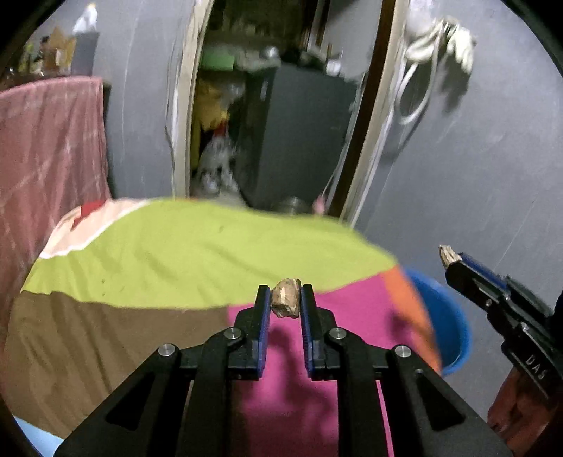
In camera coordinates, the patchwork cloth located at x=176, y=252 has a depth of 0.216m.
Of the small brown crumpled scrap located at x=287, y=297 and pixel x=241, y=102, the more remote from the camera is pixel x=241, y=102.
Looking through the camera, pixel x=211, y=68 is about 1.194m away.
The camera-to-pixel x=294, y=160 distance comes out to 1.099m.
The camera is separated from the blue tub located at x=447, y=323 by 0.343m.
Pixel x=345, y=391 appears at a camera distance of 0.051m.
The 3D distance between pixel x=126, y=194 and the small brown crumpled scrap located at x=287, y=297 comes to 0.697m.
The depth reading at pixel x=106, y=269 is 0.174m.
